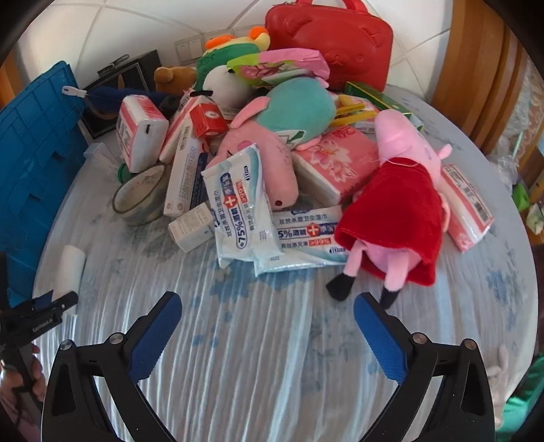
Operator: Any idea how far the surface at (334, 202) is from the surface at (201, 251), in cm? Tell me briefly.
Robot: The straight-line distance between the surface at (334, 202) and the surface at (201, 251) is 16.2 cm.
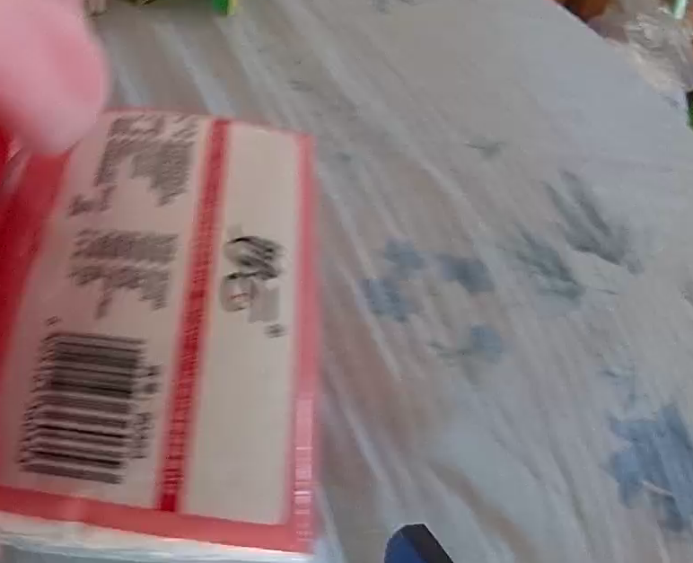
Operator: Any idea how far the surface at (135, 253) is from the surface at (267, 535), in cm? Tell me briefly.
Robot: The straight-line distance between the surface at (135, 253) and the surface at (267, 535) is 6.7 cm.
